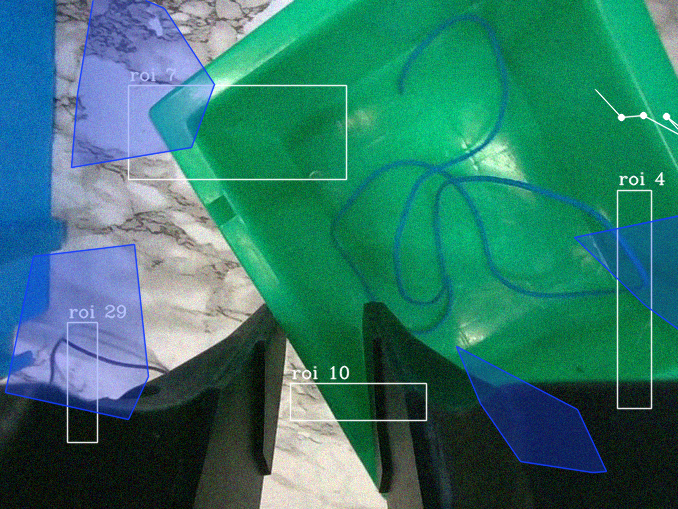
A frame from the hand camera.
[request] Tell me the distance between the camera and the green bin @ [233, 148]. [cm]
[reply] The green bin @ [233, 148] has a depth from the camera of 13.5 cm.
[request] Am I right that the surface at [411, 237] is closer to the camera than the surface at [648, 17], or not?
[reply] No.
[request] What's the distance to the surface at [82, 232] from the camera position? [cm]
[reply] The distance between the lens and the surface at [82, 232] is 21.9 cm.
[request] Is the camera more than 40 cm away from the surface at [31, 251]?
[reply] No.
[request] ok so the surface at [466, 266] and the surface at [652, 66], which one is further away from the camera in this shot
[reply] Comparing the surface at [466, 266] with the surface at [652, 66], the object at greater depth is the surface at [466, 266].
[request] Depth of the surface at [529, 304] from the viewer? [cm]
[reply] The z-distance from the camera to the surface at [529, 304] is 18.6 cm.
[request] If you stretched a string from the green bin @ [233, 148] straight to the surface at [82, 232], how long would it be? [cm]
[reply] The green bin @ [233, 148] and the surface at [82, 232] sit about 13.4 cm from each other.
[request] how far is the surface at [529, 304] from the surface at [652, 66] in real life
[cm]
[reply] The real-world distance between the surface at [652, 66] and the surface at [529, 304] is approximately 10.6 cm.
